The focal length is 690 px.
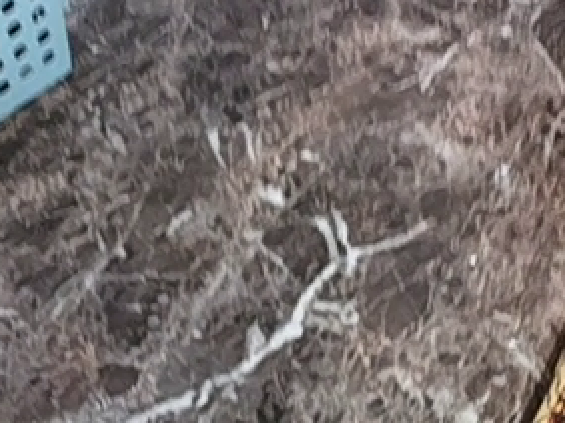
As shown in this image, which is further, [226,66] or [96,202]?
[226,66]

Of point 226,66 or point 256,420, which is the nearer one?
point 256,420

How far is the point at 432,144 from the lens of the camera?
0.353 metres

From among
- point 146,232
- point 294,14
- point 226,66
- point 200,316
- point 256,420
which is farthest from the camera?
point 294,14

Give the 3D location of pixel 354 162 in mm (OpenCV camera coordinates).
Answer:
(36, -24, 344)

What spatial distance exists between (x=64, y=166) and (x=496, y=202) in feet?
0.714

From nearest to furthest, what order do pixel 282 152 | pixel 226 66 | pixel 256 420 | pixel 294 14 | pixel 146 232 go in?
pixel 256 420 → pixel 146 232 → pixel 282 152 → pixel 226 66 → pixel 294 14

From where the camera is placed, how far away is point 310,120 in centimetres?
35.7

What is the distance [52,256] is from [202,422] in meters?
0.104

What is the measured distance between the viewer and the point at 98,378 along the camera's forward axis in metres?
0.272

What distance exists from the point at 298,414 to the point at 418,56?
0.222 m

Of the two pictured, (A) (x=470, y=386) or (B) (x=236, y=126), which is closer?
(A) (x=470, y=386)

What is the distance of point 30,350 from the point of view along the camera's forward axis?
0.276 metres

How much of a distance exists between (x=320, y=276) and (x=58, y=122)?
0.160 meters

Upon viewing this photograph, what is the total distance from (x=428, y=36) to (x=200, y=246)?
196mm

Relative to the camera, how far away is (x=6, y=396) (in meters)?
0.263

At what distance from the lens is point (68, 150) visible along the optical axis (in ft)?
1.104

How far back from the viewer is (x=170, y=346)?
0.283 metres

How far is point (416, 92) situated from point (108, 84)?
17.1cm

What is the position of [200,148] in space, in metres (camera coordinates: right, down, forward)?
(-0.041, -0.032, 0.343)

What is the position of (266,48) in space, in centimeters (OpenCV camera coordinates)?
(-0.8, -9.3, 38.5)

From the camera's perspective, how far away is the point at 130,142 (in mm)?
342

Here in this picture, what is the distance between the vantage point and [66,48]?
1.143 ft
